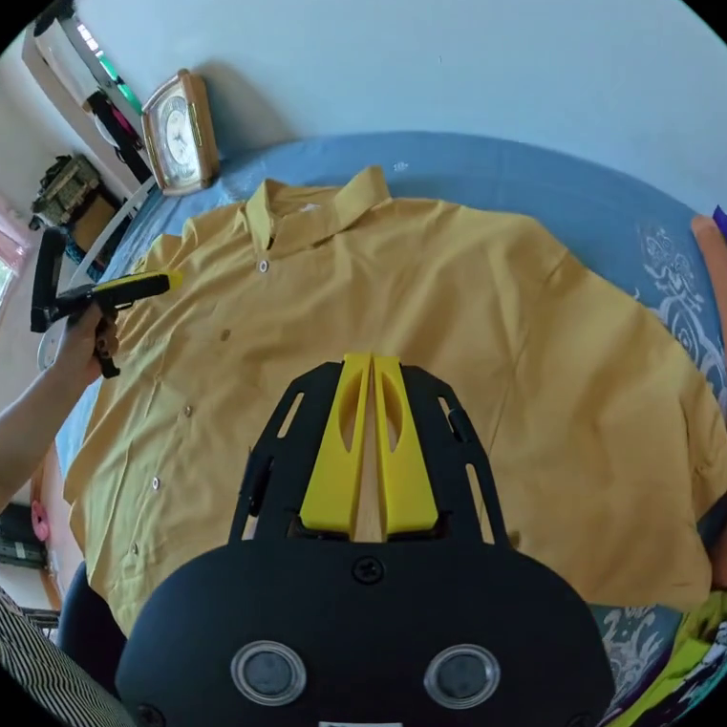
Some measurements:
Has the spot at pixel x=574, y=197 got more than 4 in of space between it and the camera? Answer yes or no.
yes
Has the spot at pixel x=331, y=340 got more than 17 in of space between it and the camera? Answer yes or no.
no
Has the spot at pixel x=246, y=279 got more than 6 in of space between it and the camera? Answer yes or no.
yes
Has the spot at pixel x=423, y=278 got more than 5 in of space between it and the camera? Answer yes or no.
yes
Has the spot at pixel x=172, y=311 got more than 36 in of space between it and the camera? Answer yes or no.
no
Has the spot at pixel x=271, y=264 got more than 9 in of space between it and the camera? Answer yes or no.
yes
